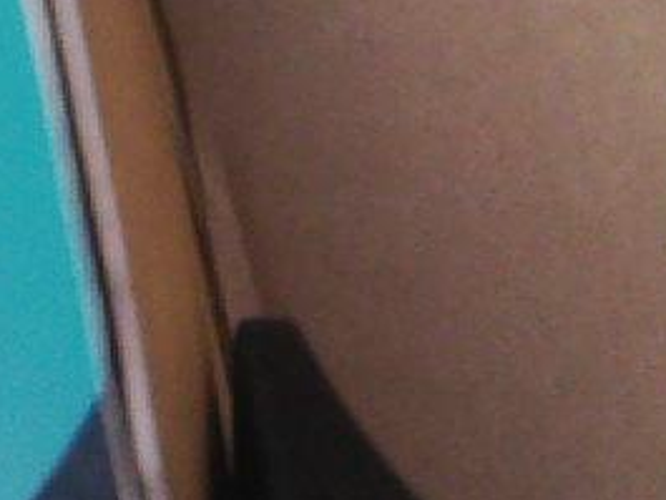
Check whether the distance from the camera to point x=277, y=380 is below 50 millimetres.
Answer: no
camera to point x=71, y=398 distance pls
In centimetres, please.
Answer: 44.7
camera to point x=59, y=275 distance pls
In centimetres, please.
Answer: 42.5
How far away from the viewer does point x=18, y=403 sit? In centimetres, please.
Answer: 47.0
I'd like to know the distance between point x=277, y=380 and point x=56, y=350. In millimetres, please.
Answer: 351
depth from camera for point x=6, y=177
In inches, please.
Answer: 16.7
